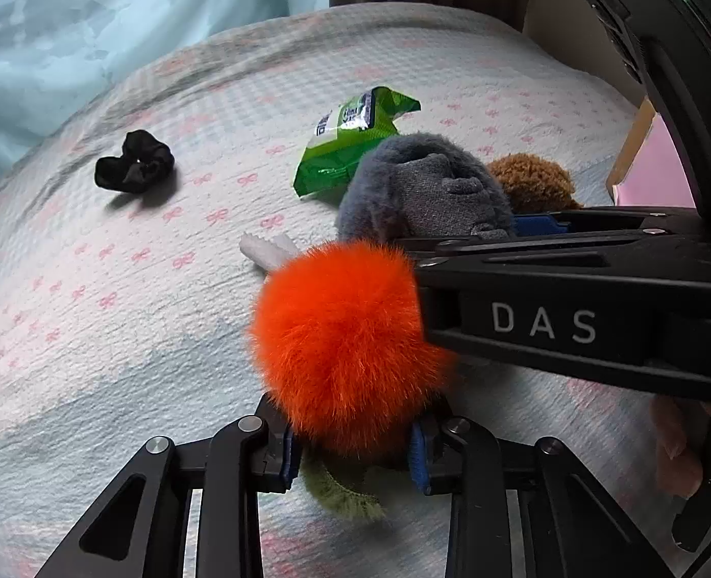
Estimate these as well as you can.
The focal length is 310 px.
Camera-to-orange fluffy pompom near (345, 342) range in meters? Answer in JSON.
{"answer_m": 0.075}
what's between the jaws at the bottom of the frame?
a fluffy orange pom-pom
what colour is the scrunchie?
The scrunchie is black.
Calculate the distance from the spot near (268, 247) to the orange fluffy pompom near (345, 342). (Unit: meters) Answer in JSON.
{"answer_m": 0.107}
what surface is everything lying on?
a bed with a patterned cover
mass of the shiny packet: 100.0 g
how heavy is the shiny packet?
100.0 g
